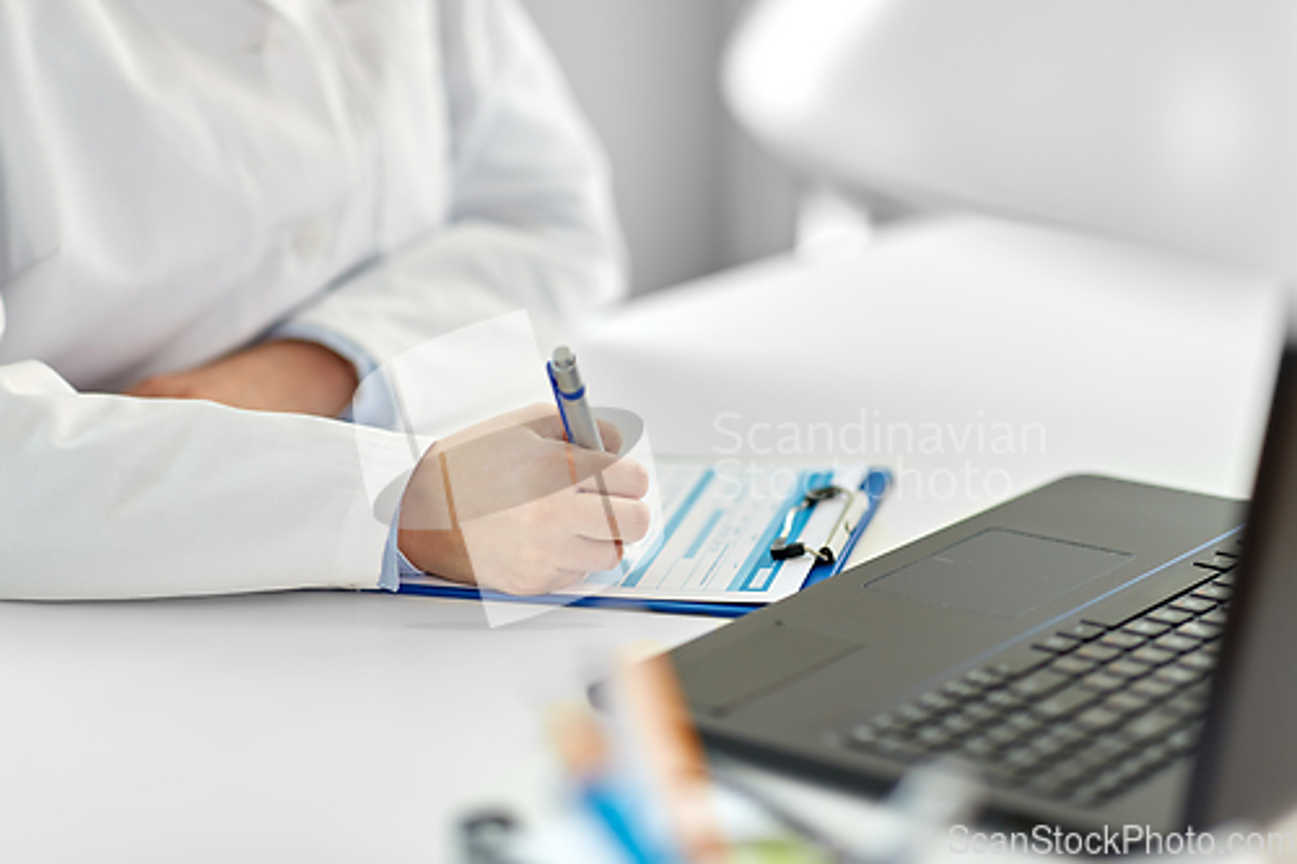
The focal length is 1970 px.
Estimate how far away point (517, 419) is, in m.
1.041
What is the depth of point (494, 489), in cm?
102.5
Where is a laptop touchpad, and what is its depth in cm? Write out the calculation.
Pixel: (999, 572)
Edge pixels: (867, 587), (1132, 559)
Apparent size = √((1132 - 867)² + (587 - 559)²) = 266 px
Physical size ≈ 13.3 cm
Depth = focal length × physical size / apparent size = 1970 × 13.3 / 266 = 98.5 cm
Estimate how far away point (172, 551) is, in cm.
102.5
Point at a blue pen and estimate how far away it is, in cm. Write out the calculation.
Pixel: (574, 400)
Edge pixels: (556, 348), (590, 447)
Apparent size = √((590 - 556)² + (447 - 348)²) = 105 px
Physical size ≈ 5.4 cm
Depth = focal length × physical size / apparent size = 1970 × 5.4 / 105 = 101.3 cm
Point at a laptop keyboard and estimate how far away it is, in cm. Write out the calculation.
Pixel: (1075, 704)
Edge pixels: (846, 745), (1215, 652)
Apparent size = √((1215 - 846)² + (745 - 652)²) = 381 px
Physical size ≈ 15.8 cm
Depth = focal length × physical size / apparent size = 1970 × 15.8 / 381 = 81.7 cm
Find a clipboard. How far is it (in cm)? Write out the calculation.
Pixel: (766, 556)
Edge pixels: (398, 592), (870, 520)
Apparent size = √((870 - 398)² + (592 - 520)²) = 477 px
Physical size ≈ 26.8 cm
Depth = focal length × physical size / apparent size = 1970 × 26.8 / 477 = 110.7 cm
